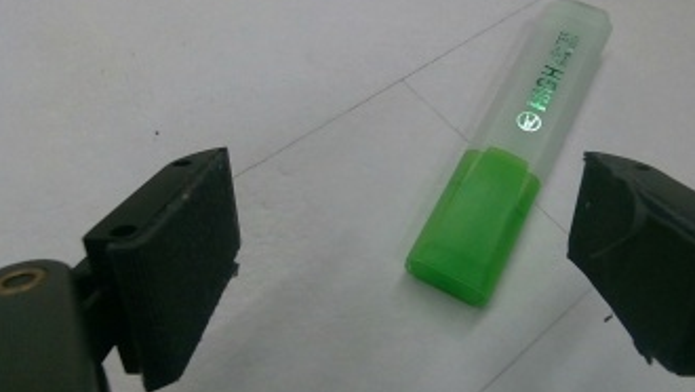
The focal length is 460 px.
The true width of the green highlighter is 25 millimeters.
